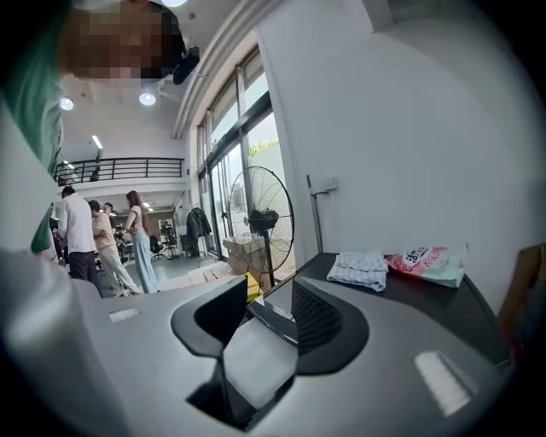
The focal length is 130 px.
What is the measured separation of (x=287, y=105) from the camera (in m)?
0.910

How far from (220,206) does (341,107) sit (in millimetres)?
2566

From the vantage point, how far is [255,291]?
0.828m

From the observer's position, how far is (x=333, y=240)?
32.56 inches

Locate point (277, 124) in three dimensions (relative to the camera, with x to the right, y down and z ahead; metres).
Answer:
(0.058, -0.815, 1.013)

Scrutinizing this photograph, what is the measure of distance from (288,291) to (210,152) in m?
3.140

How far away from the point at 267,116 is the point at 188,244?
12.940ft

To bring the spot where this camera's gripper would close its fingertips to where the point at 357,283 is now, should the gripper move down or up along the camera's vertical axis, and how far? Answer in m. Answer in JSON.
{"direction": "down", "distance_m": 0.138}

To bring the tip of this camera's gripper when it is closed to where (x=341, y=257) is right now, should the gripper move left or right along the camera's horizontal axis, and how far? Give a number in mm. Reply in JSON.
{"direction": "right", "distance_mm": 286}

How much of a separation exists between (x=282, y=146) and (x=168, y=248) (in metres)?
5.101

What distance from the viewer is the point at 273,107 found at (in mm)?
1016

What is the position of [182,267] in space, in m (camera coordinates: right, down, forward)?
(-2.208, 1.307, 2.740)

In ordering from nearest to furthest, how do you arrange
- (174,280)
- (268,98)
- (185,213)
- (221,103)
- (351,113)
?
(351,113), (268,98), (174,280), (221,103), (185,213)

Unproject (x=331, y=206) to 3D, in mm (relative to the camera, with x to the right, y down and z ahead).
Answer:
(401, -57, 813)

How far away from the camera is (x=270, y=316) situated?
0.876 ft

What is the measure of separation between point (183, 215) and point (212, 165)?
2.574m

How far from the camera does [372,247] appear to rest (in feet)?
2.128

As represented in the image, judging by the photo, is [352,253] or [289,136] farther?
[289,136]

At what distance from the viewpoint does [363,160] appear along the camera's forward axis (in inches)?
24.81

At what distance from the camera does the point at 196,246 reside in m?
3.485

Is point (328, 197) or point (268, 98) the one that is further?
point (268, 98)

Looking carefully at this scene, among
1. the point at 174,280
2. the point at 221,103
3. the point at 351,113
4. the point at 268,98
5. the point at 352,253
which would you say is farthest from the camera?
the point at 221,103

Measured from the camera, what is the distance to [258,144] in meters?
1.705

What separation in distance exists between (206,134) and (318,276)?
389.4 centimetres

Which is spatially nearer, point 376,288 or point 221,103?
point 376,288

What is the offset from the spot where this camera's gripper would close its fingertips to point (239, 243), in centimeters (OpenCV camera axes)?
(-32.5, 24.1, 119.8)

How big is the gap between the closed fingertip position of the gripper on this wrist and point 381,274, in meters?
0.360
